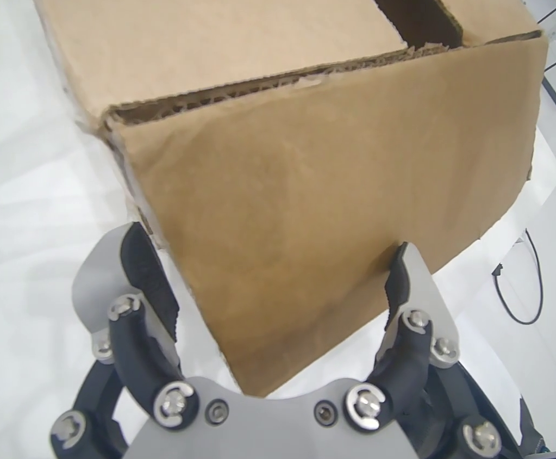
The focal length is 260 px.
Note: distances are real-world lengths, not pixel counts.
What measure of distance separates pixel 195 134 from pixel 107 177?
181 mm

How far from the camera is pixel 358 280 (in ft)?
0.381

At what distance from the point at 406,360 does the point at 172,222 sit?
0.073 metres

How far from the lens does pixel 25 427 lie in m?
0.145

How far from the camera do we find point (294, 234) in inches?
3.43

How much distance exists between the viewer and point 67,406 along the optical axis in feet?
0.513

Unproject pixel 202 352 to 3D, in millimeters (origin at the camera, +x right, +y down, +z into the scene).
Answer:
(-58, 94, 194)

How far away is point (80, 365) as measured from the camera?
164mm

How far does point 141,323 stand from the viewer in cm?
7.7

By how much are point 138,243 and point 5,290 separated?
14.4cm

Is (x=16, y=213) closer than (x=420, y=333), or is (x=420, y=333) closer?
(x=420, y=333)

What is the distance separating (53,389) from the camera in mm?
156

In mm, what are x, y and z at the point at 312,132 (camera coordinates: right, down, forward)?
(10, -29, 78)

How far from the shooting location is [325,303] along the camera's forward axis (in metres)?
0.110

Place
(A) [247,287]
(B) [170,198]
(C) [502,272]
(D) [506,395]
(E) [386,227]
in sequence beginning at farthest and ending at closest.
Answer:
1. (C) [502,272]
2. (D) [506,395]
3. (E) [386,227]
4. (A) [247,287]
5. (B) [170,198]

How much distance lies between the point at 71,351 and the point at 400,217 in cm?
21.9

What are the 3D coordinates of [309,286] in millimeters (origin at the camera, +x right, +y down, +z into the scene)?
(12, 22, 101)

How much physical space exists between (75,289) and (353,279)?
4.18 inches

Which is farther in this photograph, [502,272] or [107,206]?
[502,272]

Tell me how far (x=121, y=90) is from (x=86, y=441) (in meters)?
0.086

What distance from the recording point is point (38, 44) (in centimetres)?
20.1

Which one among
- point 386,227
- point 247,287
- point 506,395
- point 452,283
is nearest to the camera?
point 247,287

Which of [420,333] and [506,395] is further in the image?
[506,395]
